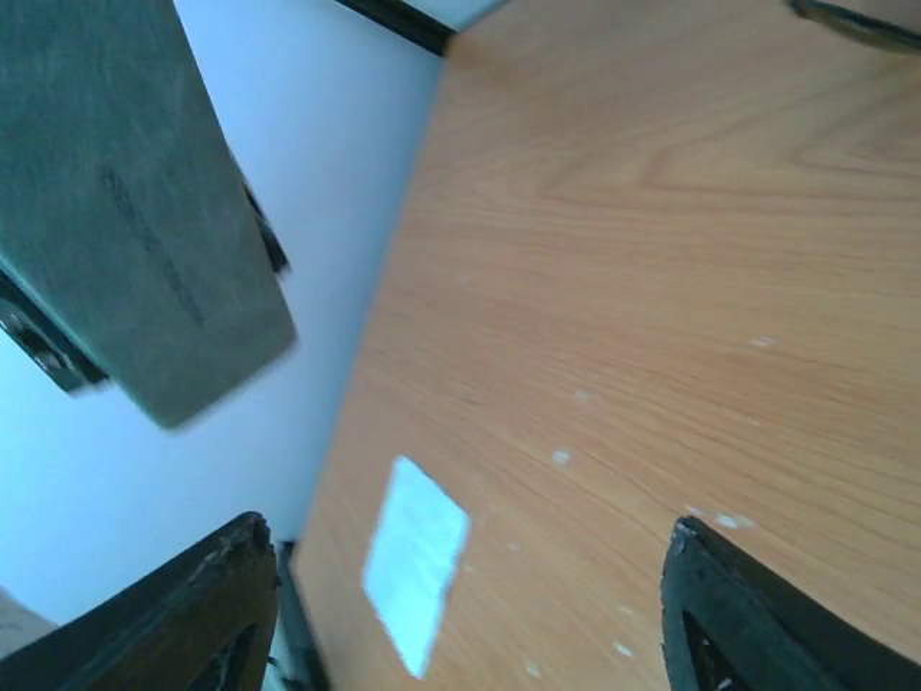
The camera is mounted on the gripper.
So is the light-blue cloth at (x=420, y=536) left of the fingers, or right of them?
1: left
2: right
1
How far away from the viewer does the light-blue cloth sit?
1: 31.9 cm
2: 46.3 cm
2
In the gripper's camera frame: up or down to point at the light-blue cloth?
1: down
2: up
1
